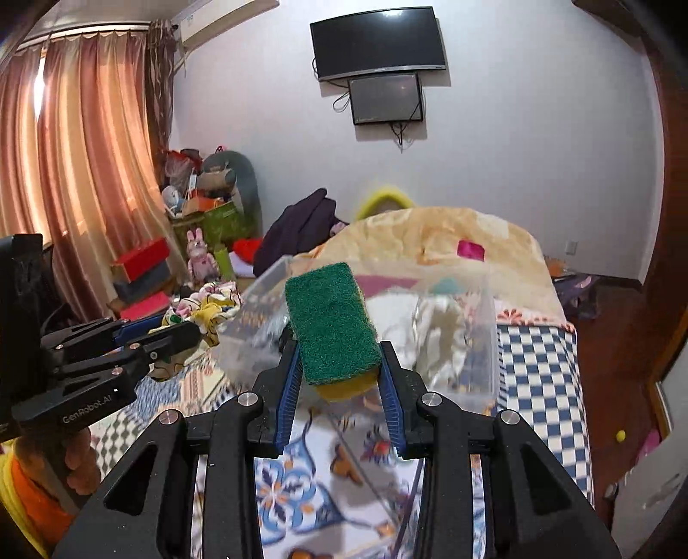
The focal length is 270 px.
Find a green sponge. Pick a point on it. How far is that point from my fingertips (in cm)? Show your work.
Where the fingertips would meet: pixel (338, 358), depth: about 12.9 cm
Green sponge: pixel (333, 329), depth: about 11.9 cm
Ahead = object depth - fingertip depth = 11.9 - 12.9 = -1.0 cm
Right of the fingertips: about -0.2 cm
Down from the fingertips: about -1.7 cm
Total distance = sqrt(ahead^2 + right^2 + down^2) = sqrt((-1.0)^2 + (-0.2)^2 + (-1.7)^2) = 2.0 cm
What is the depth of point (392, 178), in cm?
147.4
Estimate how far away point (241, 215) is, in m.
1.69
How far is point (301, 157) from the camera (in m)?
1.58
